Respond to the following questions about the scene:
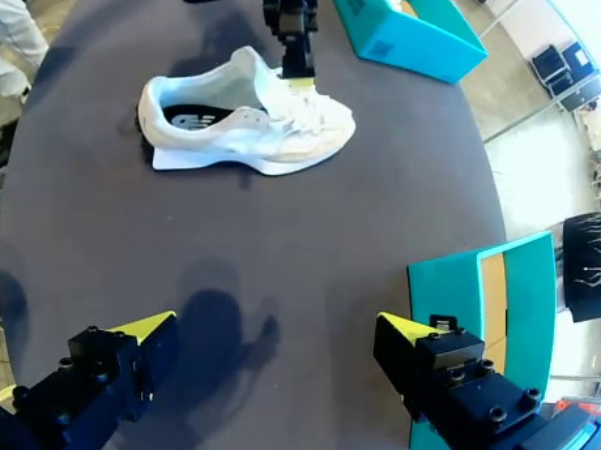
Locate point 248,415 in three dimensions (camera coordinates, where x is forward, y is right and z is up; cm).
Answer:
(29.9, -6.3, -25.6)

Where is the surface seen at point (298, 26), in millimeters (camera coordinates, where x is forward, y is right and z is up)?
(143, 1, 126)

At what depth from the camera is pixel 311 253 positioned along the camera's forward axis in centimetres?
36.7

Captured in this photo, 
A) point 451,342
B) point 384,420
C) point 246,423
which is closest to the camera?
point 451,342

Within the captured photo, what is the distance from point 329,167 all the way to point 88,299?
386 millimetres

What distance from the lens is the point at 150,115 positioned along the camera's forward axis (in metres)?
0.24

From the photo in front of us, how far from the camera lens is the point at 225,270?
12.97 inches

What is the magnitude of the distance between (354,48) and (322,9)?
5.53 inches

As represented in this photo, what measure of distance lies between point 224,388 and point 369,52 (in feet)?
2.04

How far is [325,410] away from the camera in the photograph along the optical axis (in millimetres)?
330

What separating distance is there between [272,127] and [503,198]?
2200 mm

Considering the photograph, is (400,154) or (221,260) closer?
(221,260)

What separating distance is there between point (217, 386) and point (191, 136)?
1.001ft

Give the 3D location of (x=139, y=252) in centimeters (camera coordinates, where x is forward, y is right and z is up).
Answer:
(30.0, -20.0, -3.6)

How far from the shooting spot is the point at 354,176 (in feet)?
1.34

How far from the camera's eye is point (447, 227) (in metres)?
0.45

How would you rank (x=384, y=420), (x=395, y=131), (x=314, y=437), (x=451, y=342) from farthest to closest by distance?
(x=395, y=131) → (x=384, y=420) → (x=314, y=437) → (x=451, y=342)

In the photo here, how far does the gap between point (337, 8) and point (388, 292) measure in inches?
24.40

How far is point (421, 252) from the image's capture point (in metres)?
0.42

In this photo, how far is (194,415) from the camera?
27.8 centimetres

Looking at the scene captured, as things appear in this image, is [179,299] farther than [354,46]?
No

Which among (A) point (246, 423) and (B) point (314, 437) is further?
(B) point (314, 437)

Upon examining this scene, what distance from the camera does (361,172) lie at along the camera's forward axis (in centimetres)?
41.5
